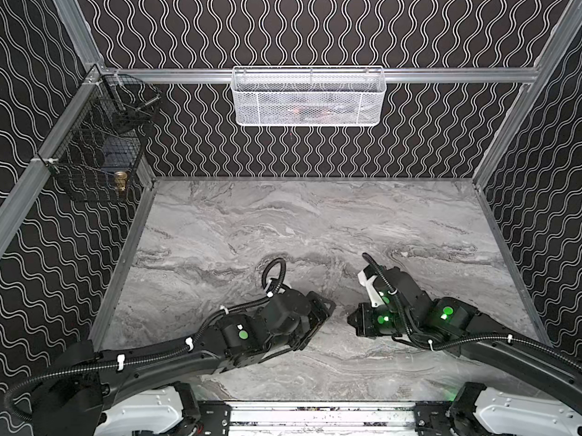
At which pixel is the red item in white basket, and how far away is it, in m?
(296, 110), 0.973 m
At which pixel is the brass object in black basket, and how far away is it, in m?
(118, 179), 0.828 m
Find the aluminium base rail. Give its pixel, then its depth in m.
(276, 424), 0.768 m
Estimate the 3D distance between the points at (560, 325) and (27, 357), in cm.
122.9
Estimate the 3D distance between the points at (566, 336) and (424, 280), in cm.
34.9
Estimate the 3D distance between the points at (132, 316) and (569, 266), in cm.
110.1
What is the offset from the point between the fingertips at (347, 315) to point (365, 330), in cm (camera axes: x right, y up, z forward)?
1.7, 0.2, -11.0
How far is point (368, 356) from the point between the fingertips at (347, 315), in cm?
14.7
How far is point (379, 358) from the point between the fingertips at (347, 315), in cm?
16.1
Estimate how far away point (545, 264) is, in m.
0.924
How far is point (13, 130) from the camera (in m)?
0.666
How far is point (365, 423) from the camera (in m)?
0.769
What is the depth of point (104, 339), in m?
0.889
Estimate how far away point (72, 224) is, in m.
0.849
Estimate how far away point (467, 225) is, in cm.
109.8
